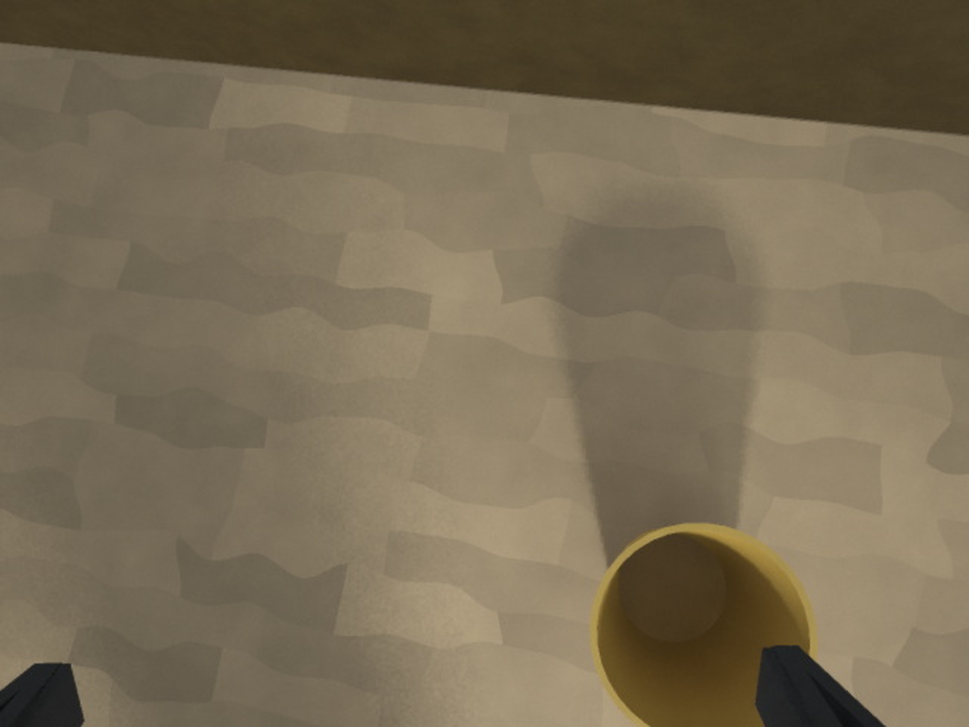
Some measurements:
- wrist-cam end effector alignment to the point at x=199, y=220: 16.3 centimetres left, then 0.4 centimetres up
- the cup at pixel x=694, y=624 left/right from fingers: 12.9 centimetres right
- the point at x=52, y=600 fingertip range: 44.8 centimetres
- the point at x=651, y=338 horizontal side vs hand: Right
